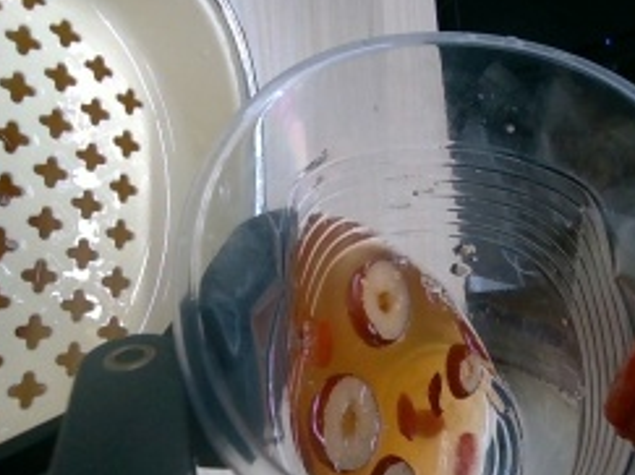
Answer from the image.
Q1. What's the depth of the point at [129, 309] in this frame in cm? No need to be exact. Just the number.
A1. 15

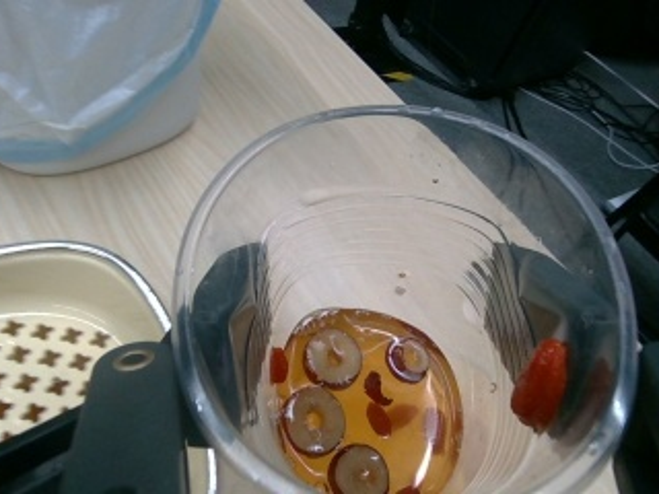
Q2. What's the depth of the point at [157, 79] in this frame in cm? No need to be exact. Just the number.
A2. 30

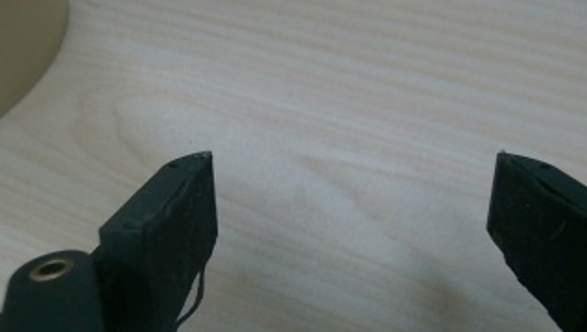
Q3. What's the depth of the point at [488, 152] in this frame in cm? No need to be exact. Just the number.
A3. 13

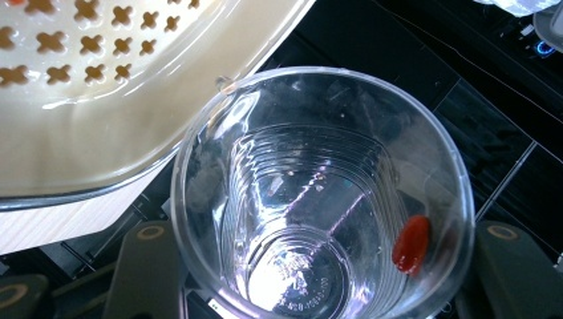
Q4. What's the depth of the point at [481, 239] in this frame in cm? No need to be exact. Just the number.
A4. 7

